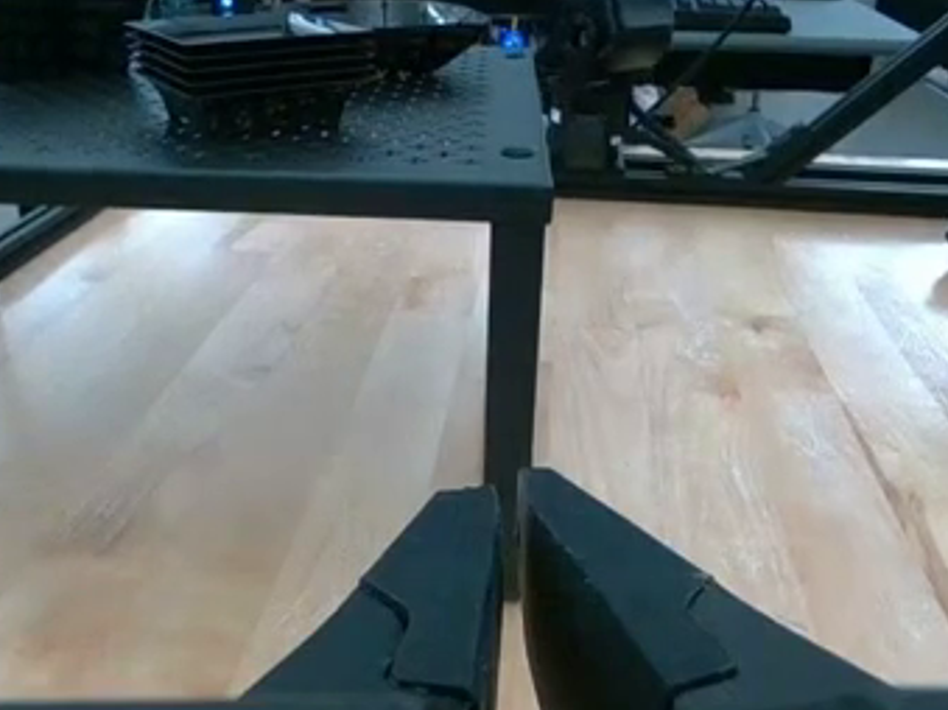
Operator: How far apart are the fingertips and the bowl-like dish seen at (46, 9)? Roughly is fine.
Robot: 33 cm
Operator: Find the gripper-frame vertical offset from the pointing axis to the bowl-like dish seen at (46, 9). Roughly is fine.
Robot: up by 6 cm
